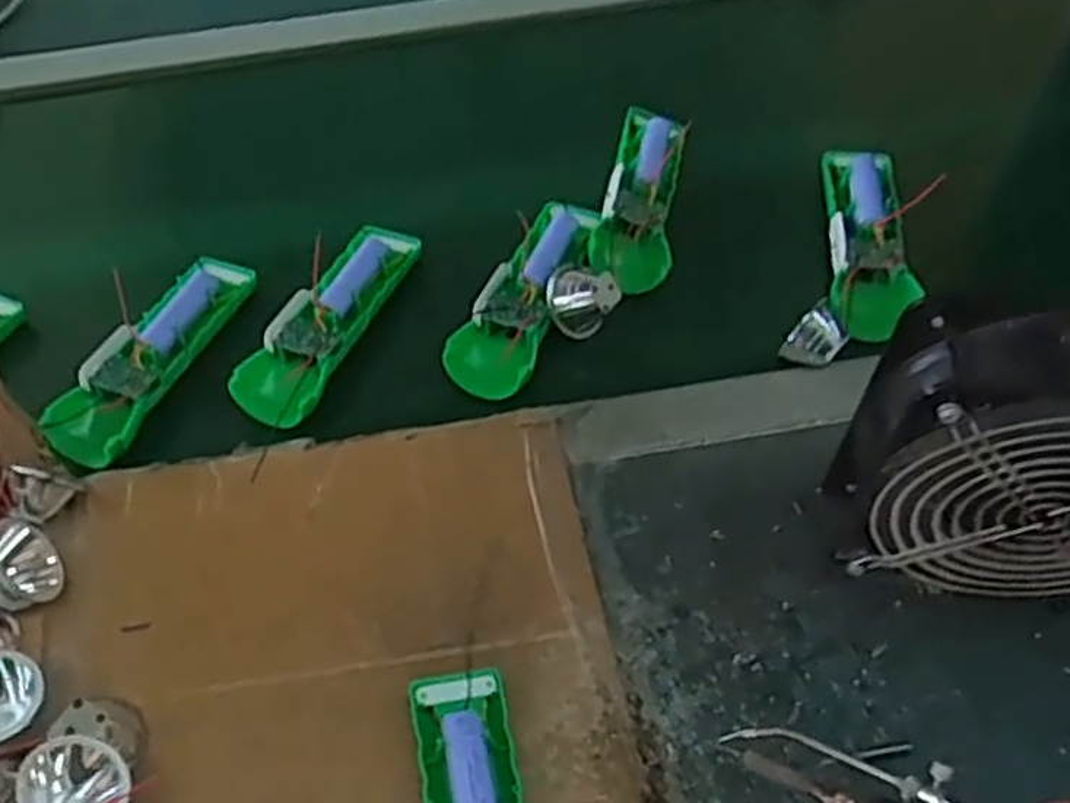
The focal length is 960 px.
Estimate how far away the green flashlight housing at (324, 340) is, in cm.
58.6
